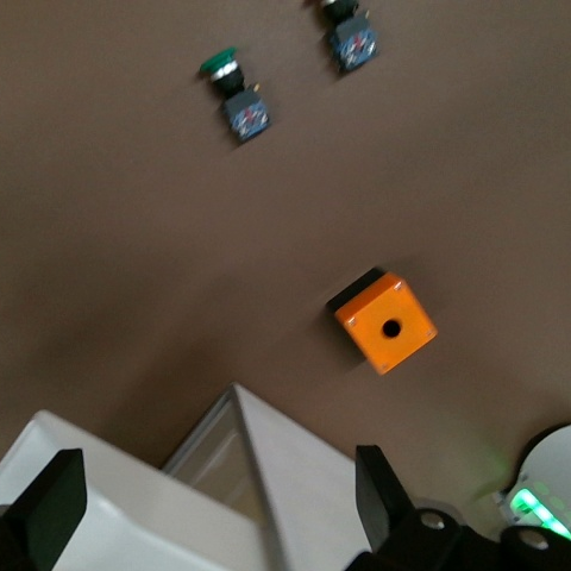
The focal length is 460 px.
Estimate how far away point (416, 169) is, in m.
0.492
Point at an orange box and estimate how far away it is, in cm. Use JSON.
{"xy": [380, 312], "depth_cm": 46.6}
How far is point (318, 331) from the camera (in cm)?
52.9
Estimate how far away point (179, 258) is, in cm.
48.6
